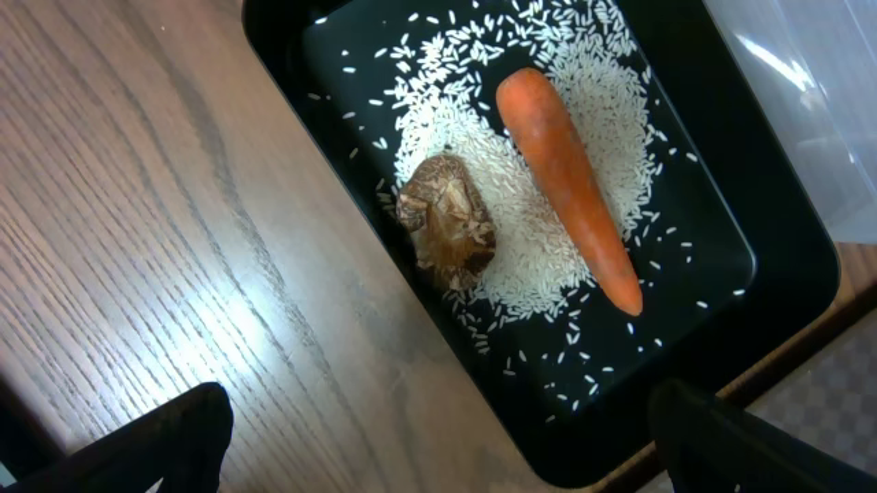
Query: Does the shallow black tray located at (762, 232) lie on the left-hand or right-hand side of the gripper?
Result: right
Query: Does the smooth tapered orange carrot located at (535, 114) lie on the left-hand or right-hand side of the gripper?
Result: right
Query: How far above or below the gripper's pointing line does the smooth tapered orange carrot sit in the in-hand camera?
Result: up: 3.6 centimeters
Query: Is the gripper going to be short of the shallow black tray even after moving 6 centimeters in the direction it points?
Result: yes
